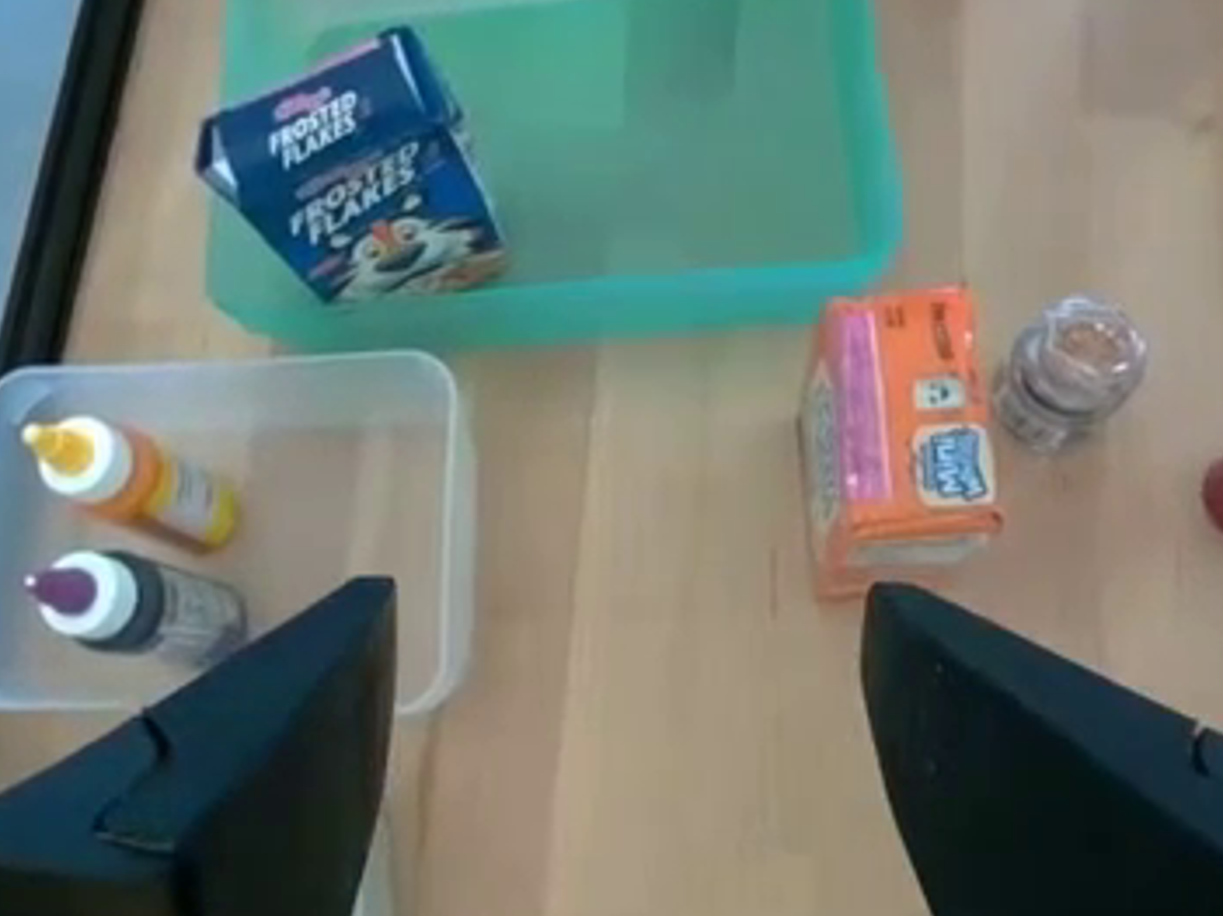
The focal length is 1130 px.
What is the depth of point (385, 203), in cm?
40.0
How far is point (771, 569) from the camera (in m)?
0.422
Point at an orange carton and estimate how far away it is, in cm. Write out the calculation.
Location: (904, 440)
Edges: (878, 292), (909, 559)
Apparent size = √((909 - 878)² + (559 - 292)²) = 269 px
Real size ≈ 7.4 cm
Distance = focal length · real size / apparent size = 1130 · 7.4 / 269 = 31.1 cm
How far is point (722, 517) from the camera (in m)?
0.431
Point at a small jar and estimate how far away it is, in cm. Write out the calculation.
Location: (1081, 370)
Edges: (1025, 325), (1107, 421)
Apparent size = √((1107 - 1025)² + (421 - 325)²) = 126 px
Real size ≈ 4.2 cm
Distance = focal length · real size / apparent size = 1130 · 4.2 / 126 = 37.7 cm
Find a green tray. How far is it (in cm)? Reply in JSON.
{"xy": [792, 182], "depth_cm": 46.3}
